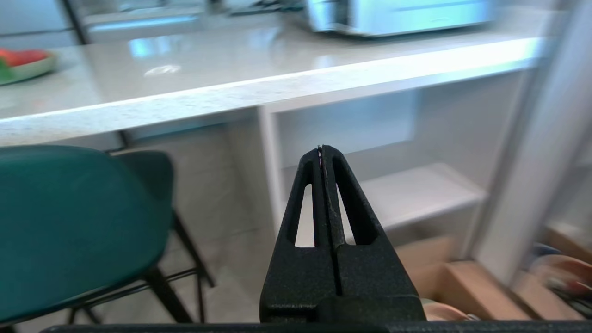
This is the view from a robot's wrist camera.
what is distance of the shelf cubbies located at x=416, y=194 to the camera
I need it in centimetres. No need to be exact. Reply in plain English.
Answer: Measured from the camera, the shelf cubbies located at x=416, y=194 is 81 cm away.
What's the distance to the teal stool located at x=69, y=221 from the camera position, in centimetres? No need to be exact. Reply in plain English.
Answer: The teal stool located at x=69, y=221 lies at roughly 41 cm from the camera.
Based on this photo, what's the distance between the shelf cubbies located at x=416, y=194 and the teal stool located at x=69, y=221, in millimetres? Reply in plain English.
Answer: The real-world distance between the shelf cubbies located at x=416, y=194 and the teal stool located at x=69, y=221 is approximately 752 mm.
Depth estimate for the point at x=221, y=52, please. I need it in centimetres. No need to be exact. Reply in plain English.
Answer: From where the picture was taken, the point at x=221, y=52 is about 60 cm away.
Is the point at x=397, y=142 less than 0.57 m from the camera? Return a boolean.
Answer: False
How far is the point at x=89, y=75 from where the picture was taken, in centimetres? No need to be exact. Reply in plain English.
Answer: Measured from the camera, the point at x=89, y=75 is 51 cm away.
